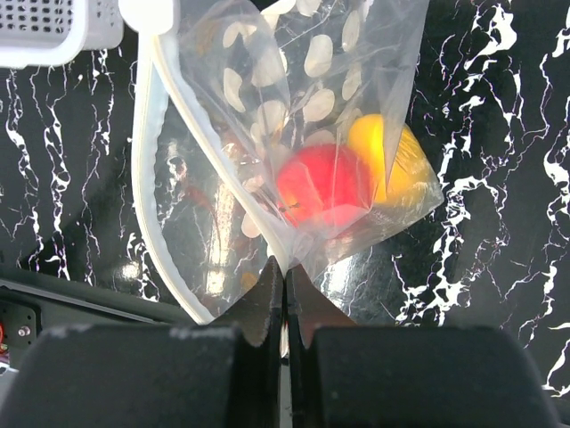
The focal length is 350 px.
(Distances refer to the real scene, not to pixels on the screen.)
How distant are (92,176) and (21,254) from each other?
164 millimetres

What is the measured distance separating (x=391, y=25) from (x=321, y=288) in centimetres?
27.6

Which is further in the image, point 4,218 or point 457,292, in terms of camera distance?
point 4,218

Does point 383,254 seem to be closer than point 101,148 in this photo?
Yes

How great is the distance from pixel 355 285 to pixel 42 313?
1.409 ft

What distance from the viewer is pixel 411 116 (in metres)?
0.342

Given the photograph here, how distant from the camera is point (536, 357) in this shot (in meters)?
0.366

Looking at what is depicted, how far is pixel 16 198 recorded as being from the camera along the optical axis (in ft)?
1.471

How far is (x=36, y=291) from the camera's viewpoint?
0.472 meters

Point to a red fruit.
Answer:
(321, 183)

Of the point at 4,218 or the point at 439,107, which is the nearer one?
the point at 439,107

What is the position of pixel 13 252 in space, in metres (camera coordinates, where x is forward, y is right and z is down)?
(0.467, -0.372, 0.047)

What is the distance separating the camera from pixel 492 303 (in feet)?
1.193

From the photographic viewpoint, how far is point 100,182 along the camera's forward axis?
42.1cm

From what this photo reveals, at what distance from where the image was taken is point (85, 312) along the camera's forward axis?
46.5 centimetres

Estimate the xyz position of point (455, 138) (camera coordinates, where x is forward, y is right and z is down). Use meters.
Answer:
(0.338, 0.163, -0.077)

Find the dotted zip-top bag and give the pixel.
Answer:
[267,89]

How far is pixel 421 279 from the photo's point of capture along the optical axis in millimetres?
372

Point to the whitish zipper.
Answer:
(147, 178)

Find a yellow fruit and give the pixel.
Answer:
[378, 152]

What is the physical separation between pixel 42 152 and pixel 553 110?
56.1 centimetres
